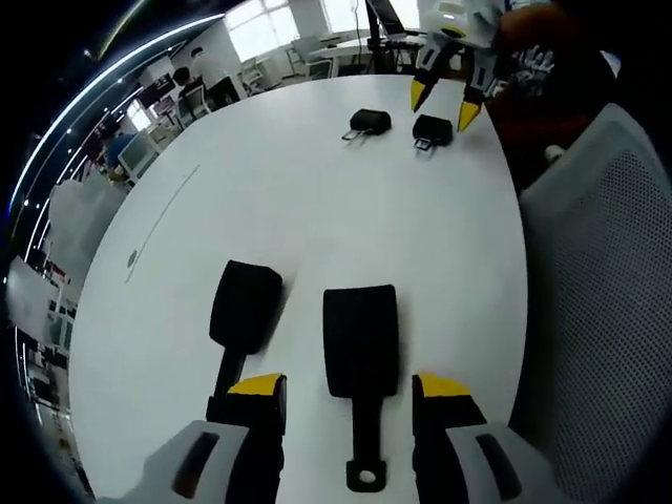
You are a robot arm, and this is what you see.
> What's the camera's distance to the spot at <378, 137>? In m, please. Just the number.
0.273
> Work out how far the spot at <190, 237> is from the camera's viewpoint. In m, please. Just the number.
0.254
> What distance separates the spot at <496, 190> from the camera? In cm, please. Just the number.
20.0
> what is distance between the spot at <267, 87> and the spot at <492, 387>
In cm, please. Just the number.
378.7
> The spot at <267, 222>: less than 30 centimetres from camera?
yep
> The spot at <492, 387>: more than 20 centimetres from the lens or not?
nope
